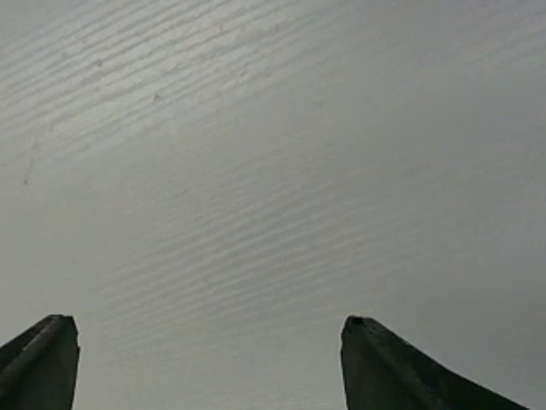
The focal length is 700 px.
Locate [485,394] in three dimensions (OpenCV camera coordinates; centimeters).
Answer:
(2.9, 2.6, 9.8)

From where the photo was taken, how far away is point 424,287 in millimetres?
250

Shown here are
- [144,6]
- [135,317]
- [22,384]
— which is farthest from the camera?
[135,317]

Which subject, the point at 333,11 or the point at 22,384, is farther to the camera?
the point at 333,11

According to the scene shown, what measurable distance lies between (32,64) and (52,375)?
0.642 feet

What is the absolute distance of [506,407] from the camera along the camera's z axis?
0.094 meters

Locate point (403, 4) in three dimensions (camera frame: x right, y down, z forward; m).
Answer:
(0.043, -0.067, 0.239)

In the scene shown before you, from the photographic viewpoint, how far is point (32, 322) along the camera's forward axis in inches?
12.04

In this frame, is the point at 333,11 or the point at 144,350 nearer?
the point at 333,11

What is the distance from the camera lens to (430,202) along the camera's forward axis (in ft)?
0.805

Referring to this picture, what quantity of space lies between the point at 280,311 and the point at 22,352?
0.529 feet

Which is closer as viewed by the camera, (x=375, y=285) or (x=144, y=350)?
(x=375, y=285)

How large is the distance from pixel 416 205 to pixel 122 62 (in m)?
0.126

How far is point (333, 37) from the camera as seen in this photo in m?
0.248

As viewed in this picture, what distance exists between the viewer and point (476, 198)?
0.789ft

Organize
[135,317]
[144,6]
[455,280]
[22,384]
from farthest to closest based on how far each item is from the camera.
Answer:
[135,317], [144,6], [455,280], [22,384]

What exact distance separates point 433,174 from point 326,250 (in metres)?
0.047

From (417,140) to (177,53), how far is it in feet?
0.314

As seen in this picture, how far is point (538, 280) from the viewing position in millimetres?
238

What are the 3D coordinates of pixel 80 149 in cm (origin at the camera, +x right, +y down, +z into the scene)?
(-8.1, -2.3, 28.6)

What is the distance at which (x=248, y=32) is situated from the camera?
257 millimetres

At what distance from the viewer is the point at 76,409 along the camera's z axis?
305 mm

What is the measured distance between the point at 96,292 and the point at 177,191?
6.0cm
